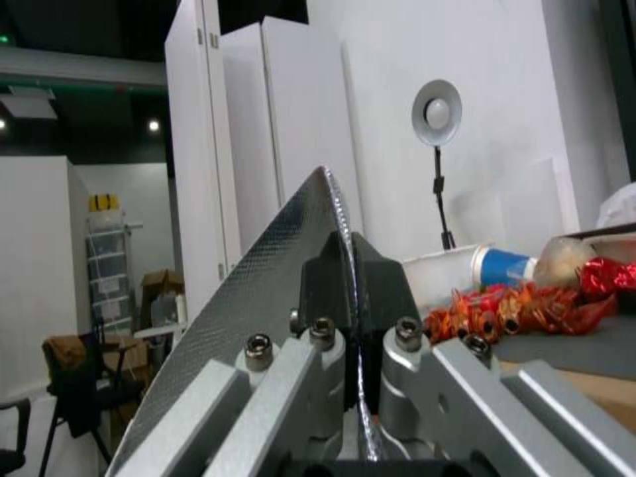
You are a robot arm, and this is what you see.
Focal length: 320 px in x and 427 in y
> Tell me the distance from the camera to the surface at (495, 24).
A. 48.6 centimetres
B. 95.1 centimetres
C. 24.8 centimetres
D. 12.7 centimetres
B
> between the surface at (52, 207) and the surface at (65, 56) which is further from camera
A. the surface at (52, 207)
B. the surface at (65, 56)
B
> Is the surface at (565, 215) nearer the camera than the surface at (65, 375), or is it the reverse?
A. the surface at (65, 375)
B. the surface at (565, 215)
B
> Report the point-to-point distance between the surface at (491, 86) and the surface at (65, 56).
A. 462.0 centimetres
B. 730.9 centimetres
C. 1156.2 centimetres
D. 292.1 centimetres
A
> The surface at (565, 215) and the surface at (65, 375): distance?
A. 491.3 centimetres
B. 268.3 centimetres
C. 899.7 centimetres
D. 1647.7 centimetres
B
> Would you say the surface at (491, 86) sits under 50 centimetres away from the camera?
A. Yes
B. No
B
